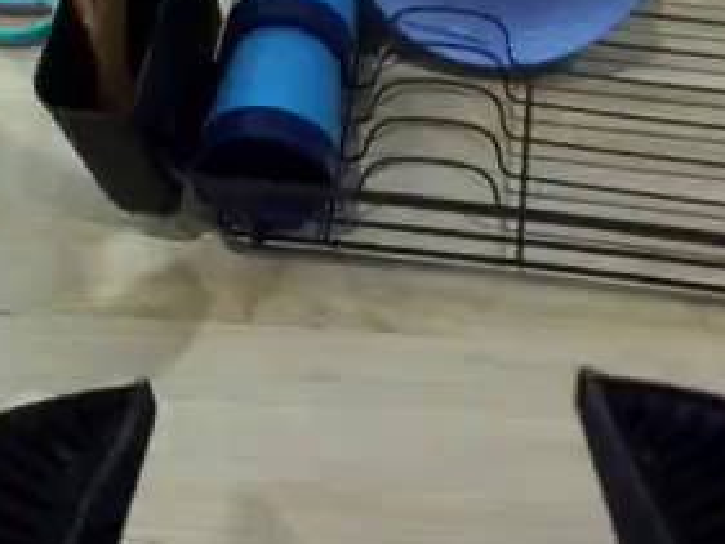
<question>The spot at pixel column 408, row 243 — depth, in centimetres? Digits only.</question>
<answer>55.8</answer>
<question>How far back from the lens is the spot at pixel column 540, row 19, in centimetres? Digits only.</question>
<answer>58.0</answer>
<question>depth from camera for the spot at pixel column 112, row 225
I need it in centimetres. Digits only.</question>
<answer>56.6</answer>
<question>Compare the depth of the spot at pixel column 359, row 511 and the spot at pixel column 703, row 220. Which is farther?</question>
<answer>spot at pixel column 703, row 220</answer>
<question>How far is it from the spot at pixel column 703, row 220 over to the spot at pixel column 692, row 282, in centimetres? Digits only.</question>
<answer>4.5</answer>
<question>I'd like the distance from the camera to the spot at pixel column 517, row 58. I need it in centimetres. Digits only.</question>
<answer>58.7</answer>
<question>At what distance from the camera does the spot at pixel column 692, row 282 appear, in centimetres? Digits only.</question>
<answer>54.4</answer>
